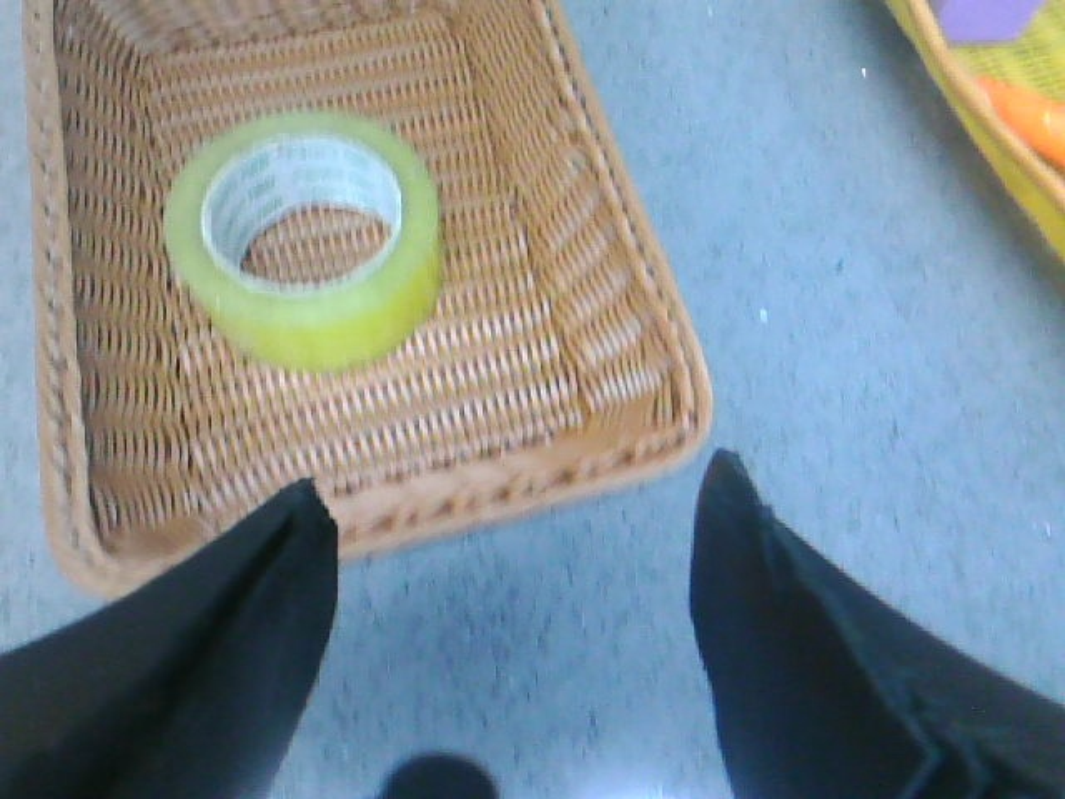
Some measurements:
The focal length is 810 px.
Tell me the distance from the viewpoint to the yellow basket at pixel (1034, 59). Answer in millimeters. 493 mm.
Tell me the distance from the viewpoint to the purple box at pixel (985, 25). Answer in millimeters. 478 mm.
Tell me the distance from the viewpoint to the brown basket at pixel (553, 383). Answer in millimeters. 371 mm.
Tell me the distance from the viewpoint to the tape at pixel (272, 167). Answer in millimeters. 368 mm.
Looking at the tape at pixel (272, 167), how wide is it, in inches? Around 4 in, I'd say.
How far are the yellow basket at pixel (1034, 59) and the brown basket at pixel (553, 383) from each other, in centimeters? The distance is about 37 cm.
